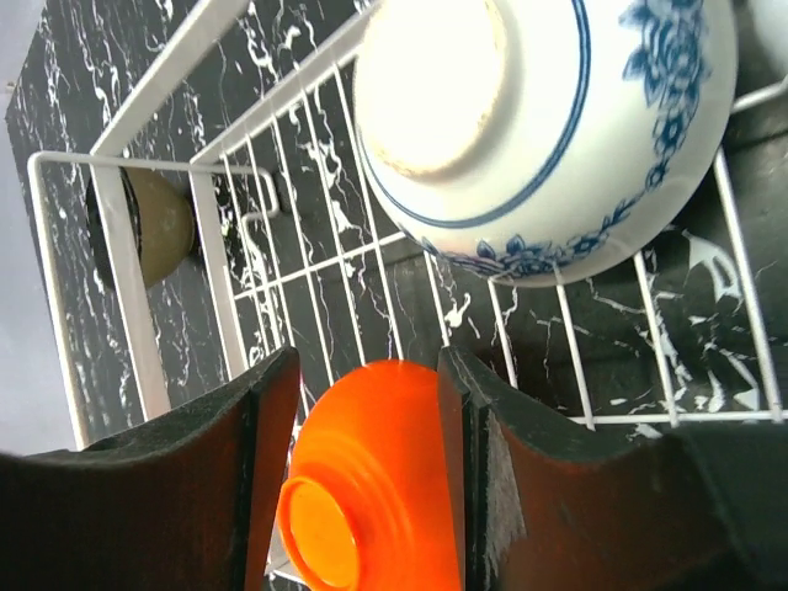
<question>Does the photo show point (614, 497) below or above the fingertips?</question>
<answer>below</answer>
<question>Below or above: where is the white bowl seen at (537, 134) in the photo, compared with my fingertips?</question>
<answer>above</answer>
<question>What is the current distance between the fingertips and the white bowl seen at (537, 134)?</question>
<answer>78 millimetres</answer>
